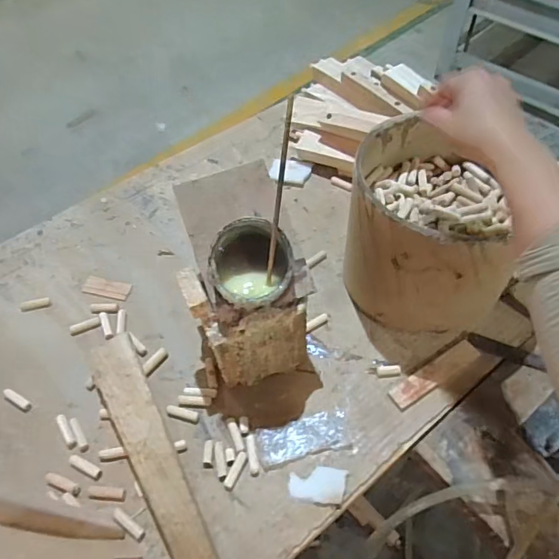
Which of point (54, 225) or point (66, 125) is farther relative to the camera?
point (66, 125)

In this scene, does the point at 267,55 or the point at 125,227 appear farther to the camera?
the point at 267,55

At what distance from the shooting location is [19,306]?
663mm

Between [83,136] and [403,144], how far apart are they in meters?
2.097

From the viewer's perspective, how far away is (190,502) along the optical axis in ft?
1.549

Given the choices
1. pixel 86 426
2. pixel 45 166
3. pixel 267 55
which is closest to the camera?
pixel 86 426

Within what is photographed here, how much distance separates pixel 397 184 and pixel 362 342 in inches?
8.17

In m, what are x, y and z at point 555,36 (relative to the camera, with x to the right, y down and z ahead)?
(1.221, -1.078, 2.056)

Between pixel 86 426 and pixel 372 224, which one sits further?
pixel 86 426

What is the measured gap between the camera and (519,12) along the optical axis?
2.089 metres

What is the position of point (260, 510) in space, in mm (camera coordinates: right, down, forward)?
(-21, 247, 494)

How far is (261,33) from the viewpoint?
2549mm

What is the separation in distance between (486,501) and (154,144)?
6.974 feet

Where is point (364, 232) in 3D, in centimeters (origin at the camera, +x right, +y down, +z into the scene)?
(9.6, -5.4, 53.0)

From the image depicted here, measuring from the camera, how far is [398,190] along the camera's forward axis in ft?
1.914

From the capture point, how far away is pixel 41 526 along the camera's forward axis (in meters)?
0.340

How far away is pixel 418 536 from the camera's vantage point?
3.744 feet

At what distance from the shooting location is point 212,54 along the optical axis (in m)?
2.580

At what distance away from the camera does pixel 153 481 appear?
1.586ft

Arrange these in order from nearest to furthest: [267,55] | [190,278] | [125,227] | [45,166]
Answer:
[190,278], [125,227], [45,166], [267,55]

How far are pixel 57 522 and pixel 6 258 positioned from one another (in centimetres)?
48.8

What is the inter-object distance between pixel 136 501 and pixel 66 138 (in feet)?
7.201

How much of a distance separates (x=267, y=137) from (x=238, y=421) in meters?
0.535
